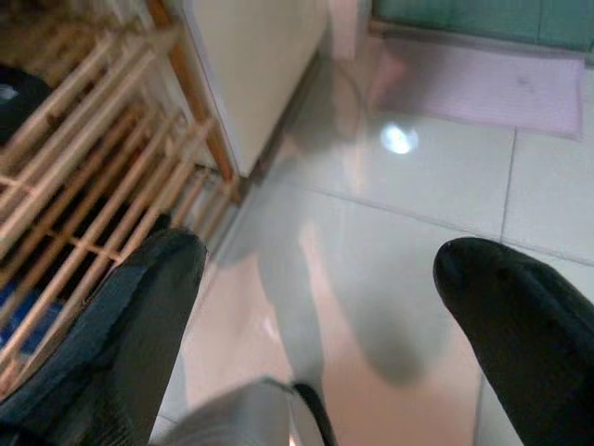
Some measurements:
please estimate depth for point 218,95 Depth: 0.60 m.
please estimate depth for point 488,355 Depth: 0.08 m.
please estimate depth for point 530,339 Depth: 0.07 m.
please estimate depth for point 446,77 Depth: 0.97 m.
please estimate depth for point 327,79 Depth: 1.00 m.
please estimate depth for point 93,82 Depth: 0.47 m.
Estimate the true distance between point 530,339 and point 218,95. Just about 0.59 m.
